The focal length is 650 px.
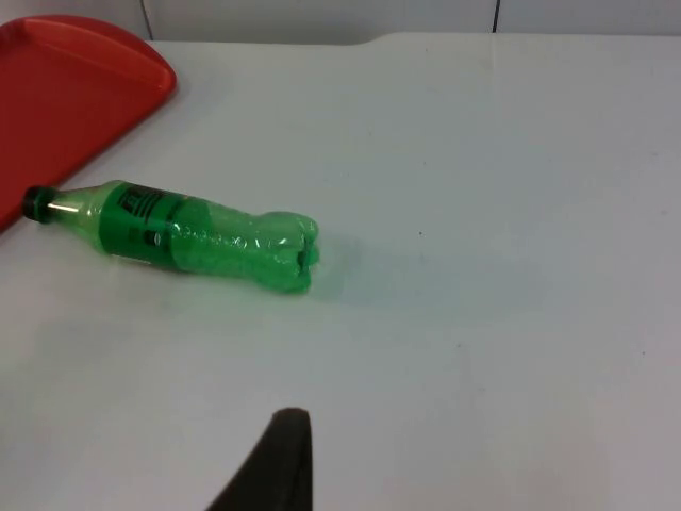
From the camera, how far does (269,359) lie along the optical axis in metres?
0.455

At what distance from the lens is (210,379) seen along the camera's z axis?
17.57 inches

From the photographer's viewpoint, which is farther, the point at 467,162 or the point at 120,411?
the point at 467,162

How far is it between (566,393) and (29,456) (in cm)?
34.8

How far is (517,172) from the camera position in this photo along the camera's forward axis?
570 mm

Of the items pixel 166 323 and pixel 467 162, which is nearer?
pixel 166 323

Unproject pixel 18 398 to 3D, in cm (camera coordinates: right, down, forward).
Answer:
(-21.7, 8.5, 44.4)

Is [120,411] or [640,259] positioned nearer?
[120,411]

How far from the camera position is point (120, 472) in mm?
406

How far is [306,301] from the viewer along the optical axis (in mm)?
486

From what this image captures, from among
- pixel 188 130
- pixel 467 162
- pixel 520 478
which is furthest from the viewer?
pixel 188 130

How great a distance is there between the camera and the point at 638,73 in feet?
2.166

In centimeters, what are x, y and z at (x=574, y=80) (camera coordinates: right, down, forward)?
(23.6, -19.5, 65.8)

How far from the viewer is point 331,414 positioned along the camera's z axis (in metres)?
0.425

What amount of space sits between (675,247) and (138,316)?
0.413 meters

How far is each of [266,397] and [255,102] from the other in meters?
0.339

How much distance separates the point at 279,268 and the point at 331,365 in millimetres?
78

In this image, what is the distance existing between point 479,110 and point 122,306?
0.378 meters

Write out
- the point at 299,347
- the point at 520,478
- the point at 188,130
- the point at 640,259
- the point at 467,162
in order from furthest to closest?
the point at 188,130 → the point at 467,162 → the point at 640,259 → the point at 299,347 → the point at 520,478

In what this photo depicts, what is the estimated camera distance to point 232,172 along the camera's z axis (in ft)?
1.922

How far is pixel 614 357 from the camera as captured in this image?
0.445 meters

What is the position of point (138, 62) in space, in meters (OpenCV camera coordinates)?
(-0.205, -0.217, 0.669)

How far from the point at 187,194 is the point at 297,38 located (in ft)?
0.926
